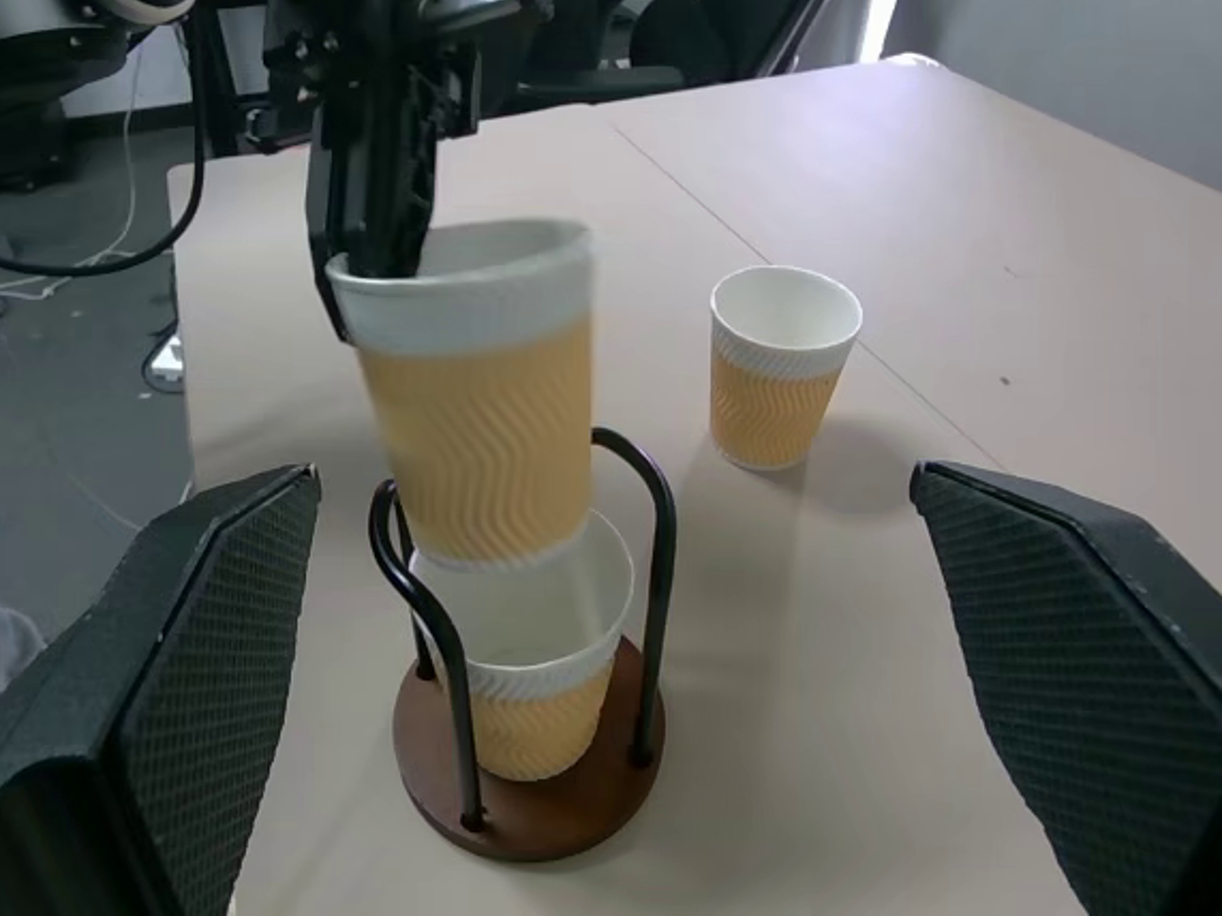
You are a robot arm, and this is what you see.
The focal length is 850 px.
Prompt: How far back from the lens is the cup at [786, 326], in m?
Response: 0.429 m

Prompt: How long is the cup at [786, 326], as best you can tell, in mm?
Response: 98 mm

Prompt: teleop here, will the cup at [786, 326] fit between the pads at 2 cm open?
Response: nope

